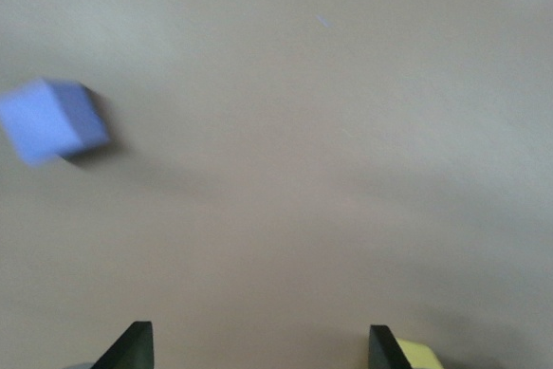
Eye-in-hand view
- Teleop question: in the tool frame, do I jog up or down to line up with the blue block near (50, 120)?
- For pointing at the blue block near (50, 120), the required vertical shift in the tool frame is up.
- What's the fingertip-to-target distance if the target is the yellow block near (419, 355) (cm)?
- Around 36.2 cm to the yellow block near (419, 355).
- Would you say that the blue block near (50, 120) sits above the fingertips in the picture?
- Yes.
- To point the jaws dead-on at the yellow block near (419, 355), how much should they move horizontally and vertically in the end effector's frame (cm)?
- It's 17.7 cm right and 14.9 cm down in the gripper's frame.
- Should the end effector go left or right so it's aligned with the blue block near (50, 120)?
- Hmm, left.
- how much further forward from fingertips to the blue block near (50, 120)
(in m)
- 0.187 m.
